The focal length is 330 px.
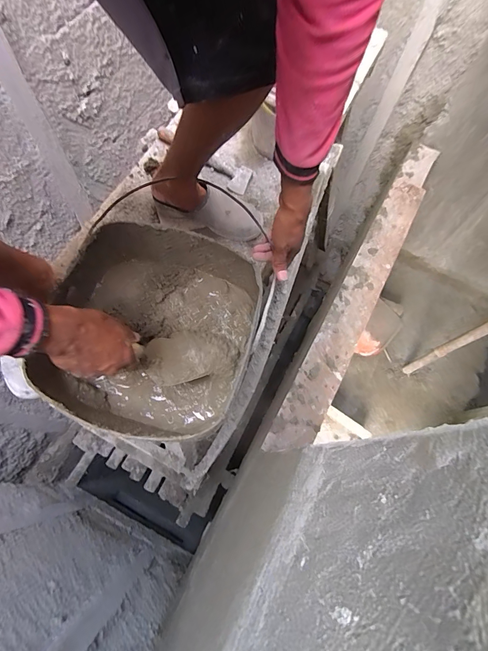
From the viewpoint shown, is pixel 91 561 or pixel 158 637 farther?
pixel 91 561

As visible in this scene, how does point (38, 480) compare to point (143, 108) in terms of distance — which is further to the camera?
point (38, 480)

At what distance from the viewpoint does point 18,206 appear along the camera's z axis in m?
1.071

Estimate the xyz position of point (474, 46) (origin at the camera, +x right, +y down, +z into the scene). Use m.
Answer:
(0.850, -1.026, 1.277)

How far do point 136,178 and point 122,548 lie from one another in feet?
5.537

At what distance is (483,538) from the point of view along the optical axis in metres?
0.135

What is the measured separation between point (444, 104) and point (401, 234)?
56.9 cm

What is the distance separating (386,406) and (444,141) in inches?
57.99

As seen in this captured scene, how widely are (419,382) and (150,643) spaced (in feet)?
6.460

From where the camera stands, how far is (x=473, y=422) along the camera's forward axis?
0.578 ft

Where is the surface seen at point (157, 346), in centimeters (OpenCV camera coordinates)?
(-14.6, 3.7, 56.0)

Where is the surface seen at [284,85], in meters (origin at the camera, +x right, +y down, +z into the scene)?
(0.045, -0.271, 0.388)

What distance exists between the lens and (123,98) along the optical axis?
124.3 centimetres

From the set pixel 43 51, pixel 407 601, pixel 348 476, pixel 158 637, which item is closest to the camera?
pixel 407 601

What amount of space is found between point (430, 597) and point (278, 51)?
480 mm

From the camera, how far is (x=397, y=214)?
1.562 metres

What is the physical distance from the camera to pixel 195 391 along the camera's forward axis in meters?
0.605

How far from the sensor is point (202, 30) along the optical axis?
0.387 m

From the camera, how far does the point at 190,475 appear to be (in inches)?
49.12

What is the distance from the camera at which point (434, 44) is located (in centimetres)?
135.6

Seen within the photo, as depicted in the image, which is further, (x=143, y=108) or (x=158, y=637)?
(x=143, y=108)

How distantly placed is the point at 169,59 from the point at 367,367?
6.923 feet

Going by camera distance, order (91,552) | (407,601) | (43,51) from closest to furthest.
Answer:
(407,601)
(43,51)
(91,552)
